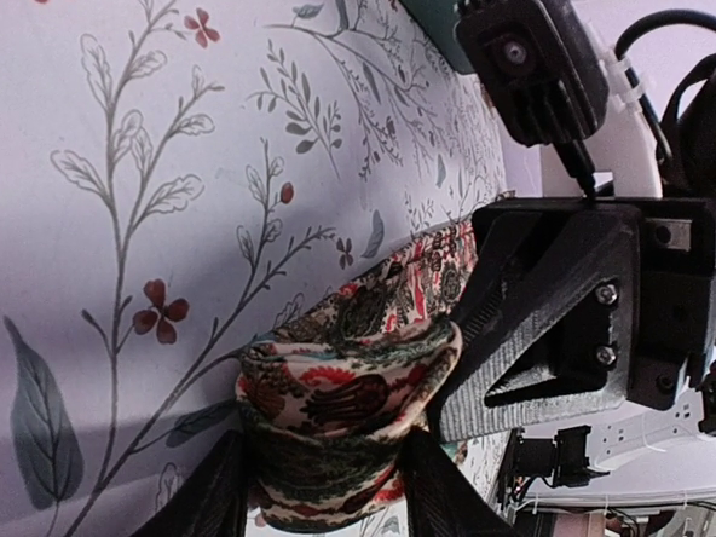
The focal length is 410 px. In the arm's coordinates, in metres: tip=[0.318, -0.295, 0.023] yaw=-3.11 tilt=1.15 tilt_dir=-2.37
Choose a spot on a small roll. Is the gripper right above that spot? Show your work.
Small roll: pixel (341, 392)
Where the gripper would land: (326, 449)
Error right in the image ≈ -0.013 m, after correcting for the viewing angle (in raw pixels, the point is right of the landing spot)
Error up in the image ≈ 0.017 m
Image right, in the arm's axes = (cos(yaw), sin(yaw)) = (cos(-3.11), sin(-3.11)) = (-1.000, -0.032)
Image up, in the arm's axes = (-sin(yaw), cos(yaw)) = (0.032, -1.000)
Move = error right × image right + error up × image up = -0.013 × (-1.000, -0.032) + 0.017 × (0.032, -1.000) = (0.014, -0.017) m
Goal = tip + move = (0.318, -0.295) + (0.014, -0.017) = (0.332, -0.312) m
Distance to move = √(0.014² + (-0.017)²) = 0.022 m
Lined up (within 0.02 m)? 0.022 ≥ 0.02, so no
